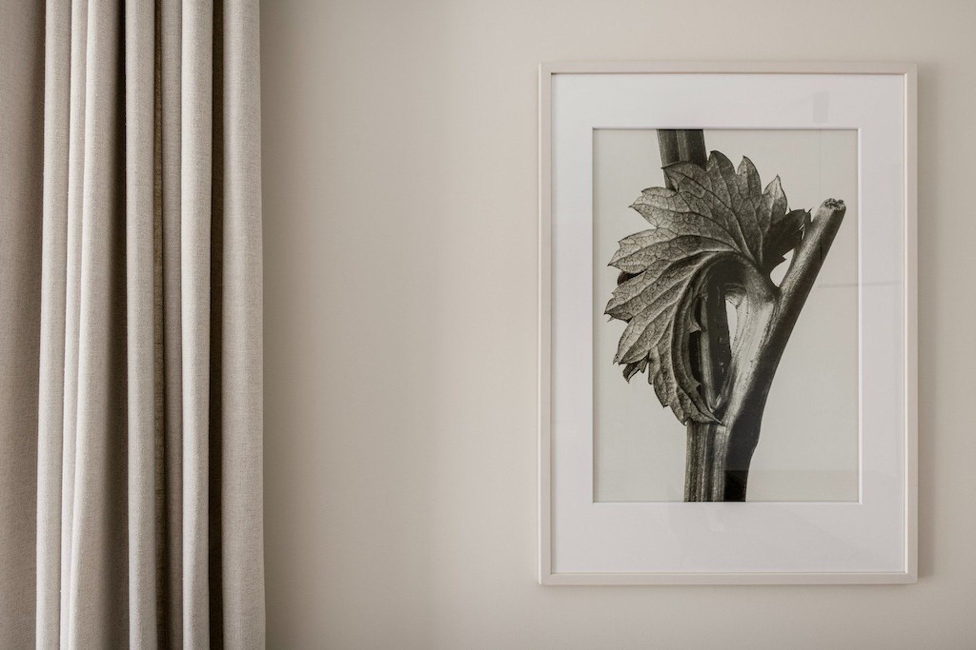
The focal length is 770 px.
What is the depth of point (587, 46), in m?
1.046
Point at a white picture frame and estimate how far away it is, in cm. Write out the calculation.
Pixel: (570, 312)
Edges: (726, 62), (726, 581)
Span in pixels = 581 - 62 = 519 px
Physical span ~ 70.0 cm
Distance = focal length * physical span / span in pixels = 770 * 70.0 / 519 = 103.9 cm
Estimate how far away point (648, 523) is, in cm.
103.0
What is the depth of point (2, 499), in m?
0.947
